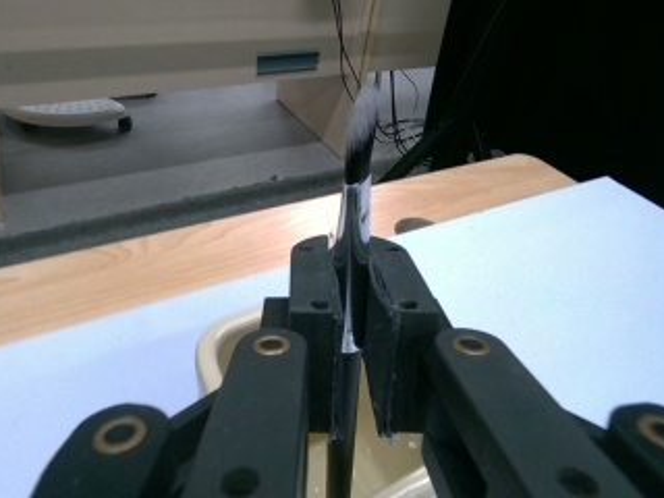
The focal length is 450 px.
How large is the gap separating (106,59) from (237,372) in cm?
129.8

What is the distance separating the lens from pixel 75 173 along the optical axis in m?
1.441

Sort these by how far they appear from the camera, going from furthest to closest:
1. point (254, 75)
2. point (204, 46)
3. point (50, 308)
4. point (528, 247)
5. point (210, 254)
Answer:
point (254, 75), point (204, 46), point (528, 247), point (210, 254), point (50, 308)

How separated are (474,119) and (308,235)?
1168 mm

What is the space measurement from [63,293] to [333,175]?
53.31 inches

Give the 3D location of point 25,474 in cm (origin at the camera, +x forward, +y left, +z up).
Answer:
(20.6, 14.8, -10.9)

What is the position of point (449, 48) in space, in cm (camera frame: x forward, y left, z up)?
(132.5, -33.6, 57.9)

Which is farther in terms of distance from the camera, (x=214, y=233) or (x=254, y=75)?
(x=254, y=75)

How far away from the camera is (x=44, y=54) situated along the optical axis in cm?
104.1

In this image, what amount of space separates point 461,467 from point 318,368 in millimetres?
28

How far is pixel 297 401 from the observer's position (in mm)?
60

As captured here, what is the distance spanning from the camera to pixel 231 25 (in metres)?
1.217

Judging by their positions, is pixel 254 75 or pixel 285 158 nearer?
pixel 254 75

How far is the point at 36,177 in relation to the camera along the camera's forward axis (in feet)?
4.579

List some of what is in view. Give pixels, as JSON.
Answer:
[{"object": "brush", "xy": [355, 208]}]

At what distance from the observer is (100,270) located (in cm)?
33.6

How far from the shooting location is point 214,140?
67.59 inches

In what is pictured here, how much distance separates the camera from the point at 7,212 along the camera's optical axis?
1254 millimetres
